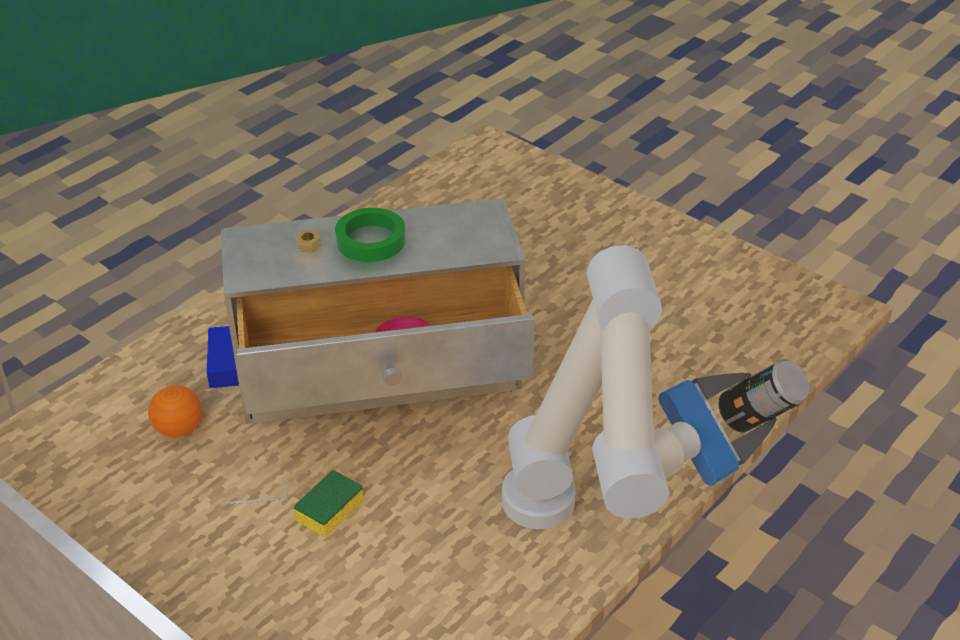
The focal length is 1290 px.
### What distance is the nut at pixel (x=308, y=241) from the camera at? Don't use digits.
One hundred ninety-two centimetres

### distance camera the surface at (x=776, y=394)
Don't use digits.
One hundred seventy-four centimetres

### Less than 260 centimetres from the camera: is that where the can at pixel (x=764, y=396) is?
Yes

